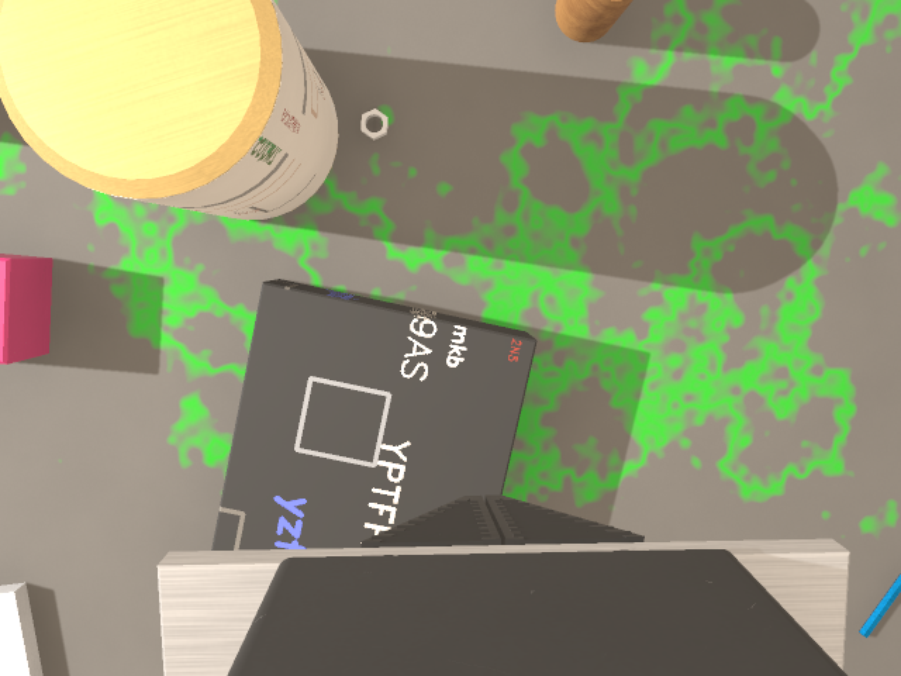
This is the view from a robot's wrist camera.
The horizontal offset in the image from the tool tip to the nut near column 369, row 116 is 3.4 cm to the left.
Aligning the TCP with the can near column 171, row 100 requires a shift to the left.
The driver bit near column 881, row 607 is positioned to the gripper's right.
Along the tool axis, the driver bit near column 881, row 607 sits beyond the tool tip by 14.0 cm.
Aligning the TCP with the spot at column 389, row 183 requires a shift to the left.
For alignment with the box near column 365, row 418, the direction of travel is left.
